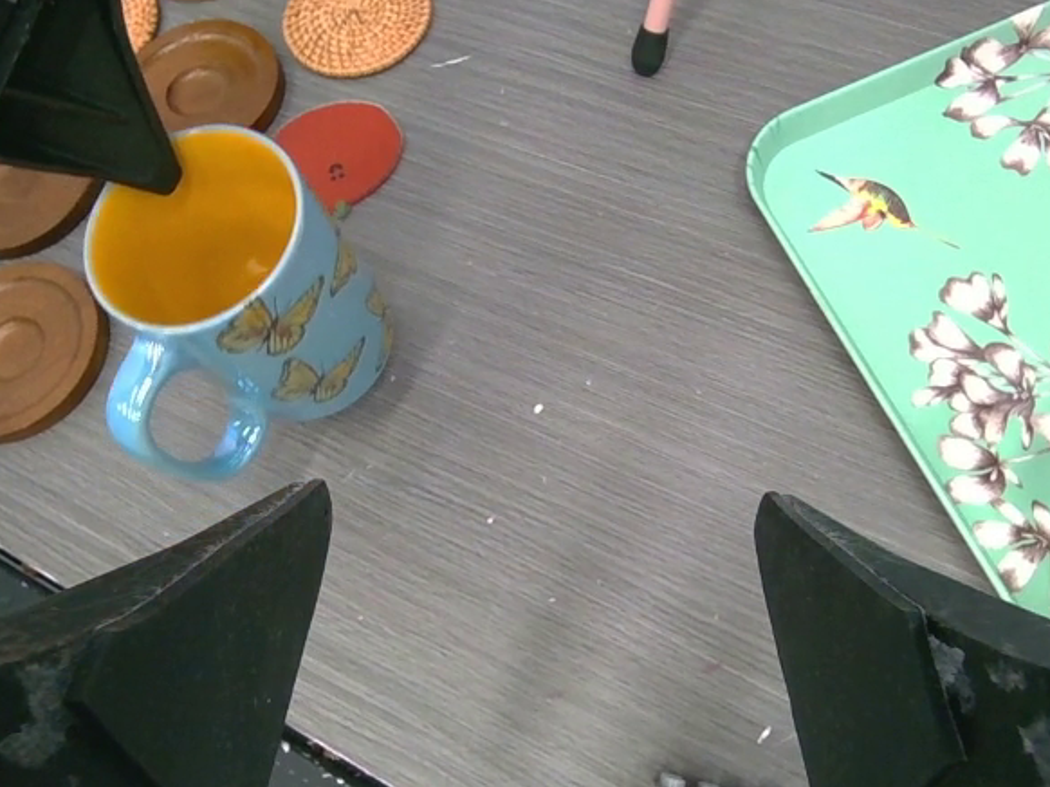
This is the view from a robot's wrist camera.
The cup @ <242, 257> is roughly 0.093 m across.
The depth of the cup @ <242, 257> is 0.343 m.
